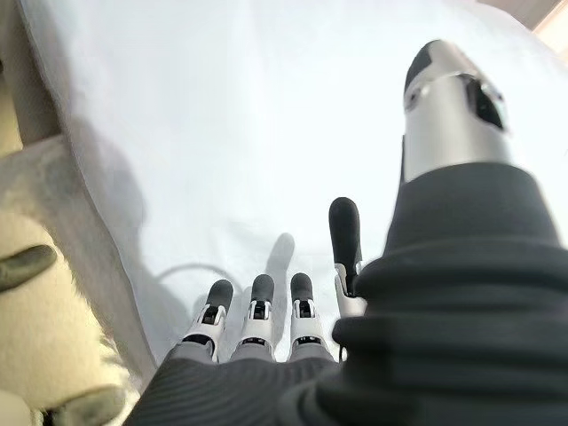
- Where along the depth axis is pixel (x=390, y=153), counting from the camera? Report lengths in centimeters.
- 27.1 centimeters
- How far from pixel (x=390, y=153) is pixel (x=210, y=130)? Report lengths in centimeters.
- 17.6 centimeters
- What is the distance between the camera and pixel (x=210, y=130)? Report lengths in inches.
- 9.8 inches
